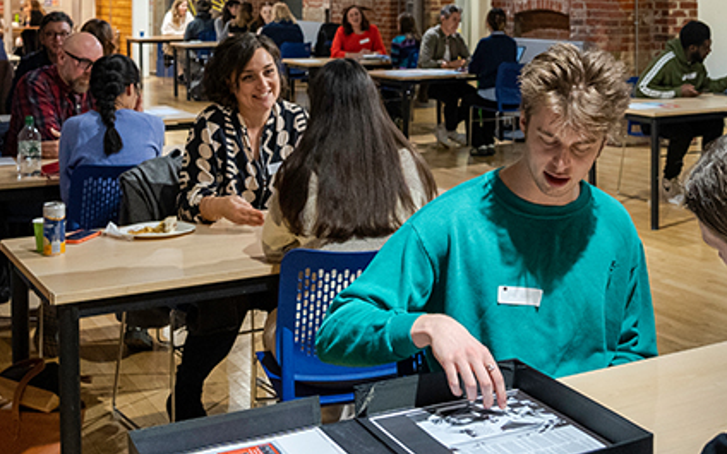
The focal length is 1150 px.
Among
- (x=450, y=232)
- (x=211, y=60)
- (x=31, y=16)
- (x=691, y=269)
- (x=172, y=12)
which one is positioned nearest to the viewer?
(x=450, y=232)

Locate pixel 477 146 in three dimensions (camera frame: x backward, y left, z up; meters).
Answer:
(-10.93, -1.08, 0.77)

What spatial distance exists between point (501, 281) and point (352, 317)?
308mm

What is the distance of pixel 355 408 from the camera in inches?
75.1

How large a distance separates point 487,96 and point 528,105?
8728 mm

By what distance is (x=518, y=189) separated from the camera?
87.2 inches

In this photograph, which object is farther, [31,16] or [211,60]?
[31,16]

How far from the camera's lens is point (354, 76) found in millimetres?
3249

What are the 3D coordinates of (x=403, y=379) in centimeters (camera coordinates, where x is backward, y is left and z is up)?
(-193, -7, -25)

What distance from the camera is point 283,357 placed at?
3150 mm

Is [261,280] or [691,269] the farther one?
[691,269]

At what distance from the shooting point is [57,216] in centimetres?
349

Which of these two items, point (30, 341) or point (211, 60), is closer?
point (211, 60)

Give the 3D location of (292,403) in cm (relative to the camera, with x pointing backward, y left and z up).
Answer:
(-187, 11, -28)

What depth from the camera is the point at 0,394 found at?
3.53 m

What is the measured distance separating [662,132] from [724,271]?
1.67 metres

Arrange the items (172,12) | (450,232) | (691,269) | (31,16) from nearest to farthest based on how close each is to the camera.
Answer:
1. (450,232)
2. (691,269)
3. (31,16)
4. (172,12)

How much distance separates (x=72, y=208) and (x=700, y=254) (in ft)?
12.5

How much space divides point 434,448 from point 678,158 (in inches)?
289

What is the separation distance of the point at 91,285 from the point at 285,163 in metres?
0.62

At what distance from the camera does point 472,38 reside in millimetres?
17303

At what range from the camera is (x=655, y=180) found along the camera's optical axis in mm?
7353

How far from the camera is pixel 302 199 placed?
3.26 m
